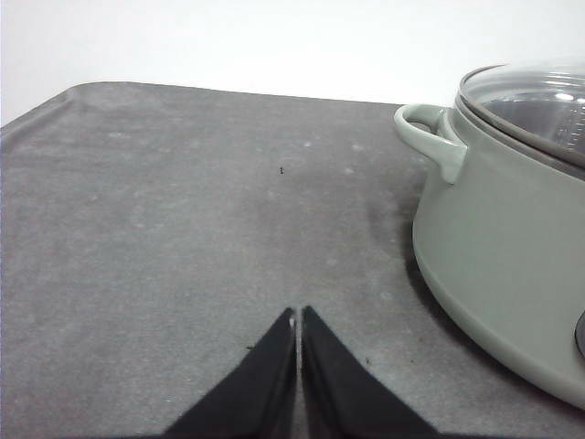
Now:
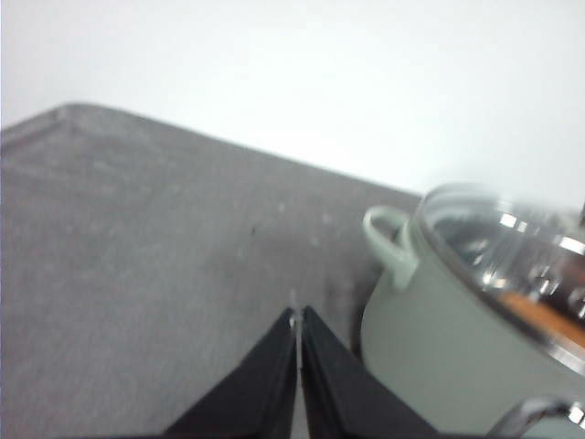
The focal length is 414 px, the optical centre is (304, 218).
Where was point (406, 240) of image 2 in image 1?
[449, 129]
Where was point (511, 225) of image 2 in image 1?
[569, 99]
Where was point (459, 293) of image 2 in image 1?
[524, 160]
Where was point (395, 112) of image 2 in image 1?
[413, 20]
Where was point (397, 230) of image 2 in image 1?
[436, 122]
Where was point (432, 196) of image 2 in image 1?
[472, 73]
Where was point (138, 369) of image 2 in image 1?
[184, 315]
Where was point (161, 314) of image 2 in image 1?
[199, 260]
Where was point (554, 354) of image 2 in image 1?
out of view
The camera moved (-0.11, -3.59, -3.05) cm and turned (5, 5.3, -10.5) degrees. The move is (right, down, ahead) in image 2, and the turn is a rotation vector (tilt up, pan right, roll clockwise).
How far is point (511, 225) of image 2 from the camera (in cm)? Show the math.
Match in image 1: (569, 99)
Lens distortion: small
Without the rotation = (569, 99) rotated by (-5, -5.3, 10.5) degrees = (527, 185)
Shift in y = 185 - 225 = -40 px
Pixels from centre = 185 - 218 = -33 px
Depth = (focal length * move down - pixels from centre * move ahead) / shift = (414 * (-3.59) - (-33) * (-3.05)) / (-40) = (-1486.26 - 100.65) / (-40) = -1586.91 / (-40) = 39.7 cm
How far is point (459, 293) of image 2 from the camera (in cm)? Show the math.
Match in image 1: (524, 160)
Lens distortion: small
Without the rotation = (524, 160) rotated by (-5, -5.3, 10.5) degrees = (480, 234)
Shift in y = 234 - 293 = -59 px
Pixels from centre = 234 - 218 = 16 px
Depth = (focal length * move down - pixels from centre * move ahead) / shift = (414 * (-3.59) - 16 * (-3.05)) / (-59) = (-1486.26 - (-48.8)) / (-59) = -1437.46 / (-59) = 24.4 cm
